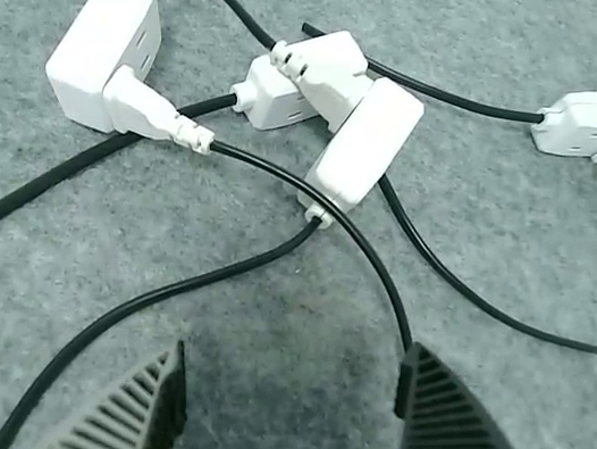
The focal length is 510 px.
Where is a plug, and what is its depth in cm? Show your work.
Location: (148, 108)
Endpoints: (106, 85), (183, 146)
Apparent size = √((183 − 106)² + (146 − 85)²) = 98 px
Real size ≈ 3.2 cm
Depth = focal length × real size ÷ apparent size = 510 × 3.2 ÷ 98 = 16.7 cm
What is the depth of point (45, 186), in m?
0.177
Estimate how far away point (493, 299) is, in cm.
21.6
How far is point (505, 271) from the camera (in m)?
0.225
